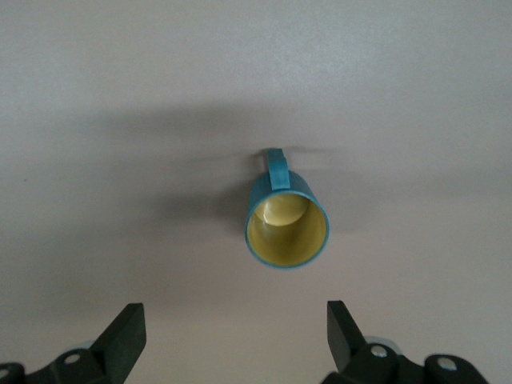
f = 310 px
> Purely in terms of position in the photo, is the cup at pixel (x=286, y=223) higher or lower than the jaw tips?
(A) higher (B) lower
(A) higher
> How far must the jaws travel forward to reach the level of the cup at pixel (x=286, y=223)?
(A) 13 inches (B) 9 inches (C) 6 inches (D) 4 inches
(B) 9 inches
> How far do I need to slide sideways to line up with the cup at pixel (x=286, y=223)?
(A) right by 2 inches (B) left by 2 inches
(A) right by 2 inches
